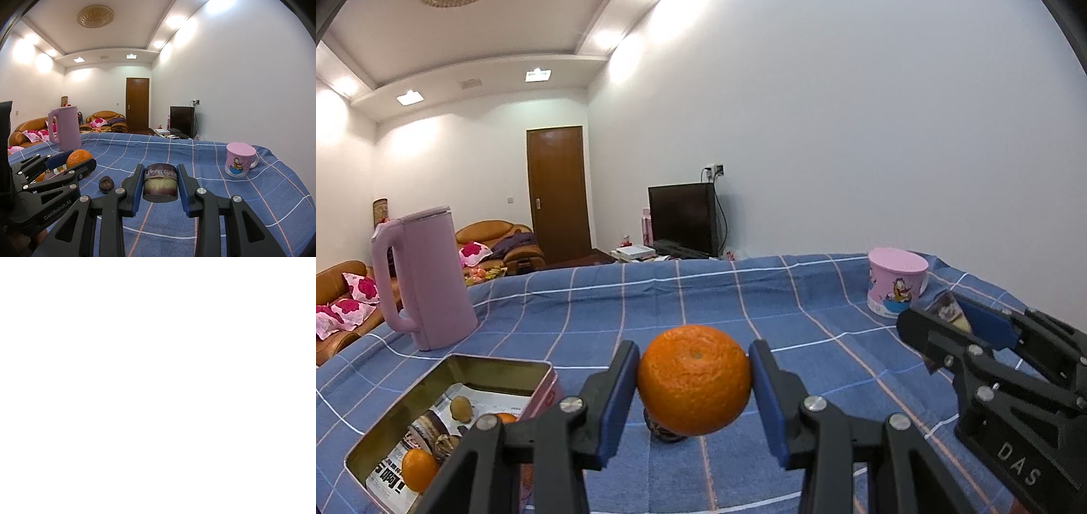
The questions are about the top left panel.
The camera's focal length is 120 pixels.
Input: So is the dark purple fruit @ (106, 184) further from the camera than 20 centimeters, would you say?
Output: Yes
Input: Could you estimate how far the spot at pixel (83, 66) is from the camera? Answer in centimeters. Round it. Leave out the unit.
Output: 342
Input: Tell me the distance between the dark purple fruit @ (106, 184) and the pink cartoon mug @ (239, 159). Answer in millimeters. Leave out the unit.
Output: 355
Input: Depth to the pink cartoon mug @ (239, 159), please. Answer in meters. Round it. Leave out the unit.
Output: 0.28
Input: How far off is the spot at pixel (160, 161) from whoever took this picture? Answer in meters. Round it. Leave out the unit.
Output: 0.43
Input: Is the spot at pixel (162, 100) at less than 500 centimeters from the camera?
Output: Yes
